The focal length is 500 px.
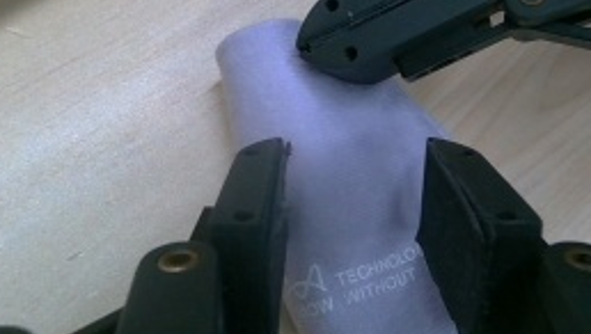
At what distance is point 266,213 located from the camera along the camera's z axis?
73mm

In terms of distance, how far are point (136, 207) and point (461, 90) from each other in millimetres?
107

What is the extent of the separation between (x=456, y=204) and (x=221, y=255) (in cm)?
3.7

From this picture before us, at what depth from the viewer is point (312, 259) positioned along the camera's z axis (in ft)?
0.33

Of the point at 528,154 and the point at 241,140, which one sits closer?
the point at 241,140

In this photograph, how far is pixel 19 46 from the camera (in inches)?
5.00

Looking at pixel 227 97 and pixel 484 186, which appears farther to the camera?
pixel 227 97

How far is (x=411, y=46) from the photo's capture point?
108 mm

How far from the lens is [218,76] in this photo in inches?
5.50

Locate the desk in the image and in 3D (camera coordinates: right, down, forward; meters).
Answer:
[28,138], at (-0.067, -0.007, 0.125)

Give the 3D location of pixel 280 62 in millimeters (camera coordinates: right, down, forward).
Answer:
(-3, -23, 108)

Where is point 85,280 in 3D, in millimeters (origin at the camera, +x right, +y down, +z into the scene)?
(-52, 28, 125)

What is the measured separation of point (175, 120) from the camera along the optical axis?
0.444 ft

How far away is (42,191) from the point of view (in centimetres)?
12.5

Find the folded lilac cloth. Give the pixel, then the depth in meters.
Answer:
(326, 158), 0.102 meters

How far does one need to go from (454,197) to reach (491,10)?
0.04 m

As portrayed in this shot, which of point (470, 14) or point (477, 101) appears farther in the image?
point (477, 101)

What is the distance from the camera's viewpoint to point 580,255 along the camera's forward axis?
2.56 inches

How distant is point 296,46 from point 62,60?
6.7 centimetres
